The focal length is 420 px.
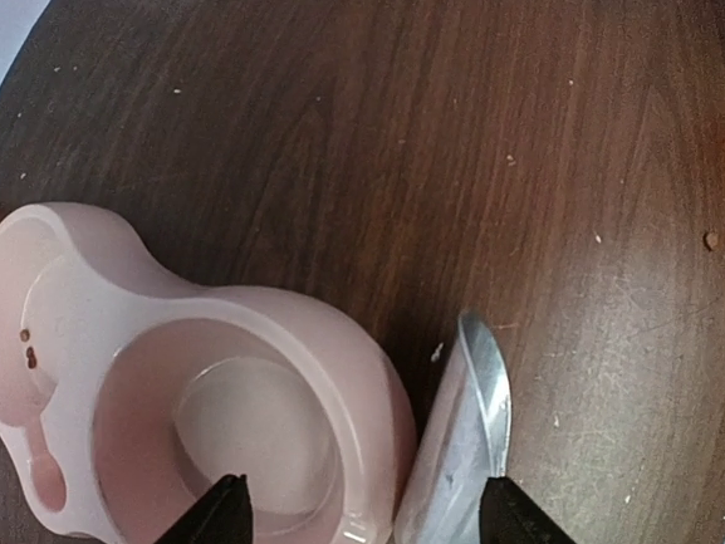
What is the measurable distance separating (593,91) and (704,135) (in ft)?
0.23

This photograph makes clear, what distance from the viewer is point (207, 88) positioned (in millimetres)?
245

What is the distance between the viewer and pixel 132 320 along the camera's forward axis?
163 millimetres

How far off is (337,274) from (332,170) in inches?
2.16

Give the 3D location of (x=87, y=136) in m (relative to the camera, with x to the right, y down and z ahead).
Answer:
(-0.209, -0.104, 0.265)

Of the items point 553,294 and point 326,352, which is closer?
point 326,352

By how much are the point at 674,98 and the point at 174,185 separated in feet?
0.98

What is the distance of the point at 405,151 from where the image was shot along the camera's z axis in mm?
208

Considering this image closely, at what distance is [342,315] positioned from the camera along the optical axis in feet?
0.62

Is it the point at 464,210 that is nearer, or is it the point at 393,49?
the point at 464,210

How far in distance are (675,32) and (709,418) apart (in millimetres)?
231

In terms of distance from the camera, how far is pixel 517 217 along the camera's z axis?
0.622 feet

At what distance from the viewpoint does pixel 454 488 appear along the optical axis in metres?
0.12

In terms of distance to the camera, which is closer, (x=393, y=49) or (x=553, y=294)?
(x=553, y=294)

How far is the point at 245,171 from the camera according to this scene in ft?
0.74

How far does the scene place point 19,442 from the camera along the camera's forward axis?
0.552 ft

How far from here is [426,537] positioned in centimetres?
12.7

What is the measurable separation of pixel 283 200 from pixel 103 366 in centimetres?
12.1

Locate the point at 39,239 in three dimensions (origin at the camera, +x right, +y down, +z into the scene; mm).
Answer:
(-207, -22, 217)

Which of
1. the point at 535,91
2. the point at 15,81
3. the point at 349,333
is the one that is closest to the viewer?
the point at 349,333

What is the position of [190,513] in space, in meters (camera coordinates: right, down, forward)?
(-0.035, 0.049, 0.071)

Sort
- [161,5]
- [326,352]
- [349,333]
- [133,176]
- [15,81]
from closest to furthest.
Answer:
[326,352]
[349,333]
[133,176]
[161,5]
[15,81]

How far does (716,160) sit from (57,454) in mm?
379
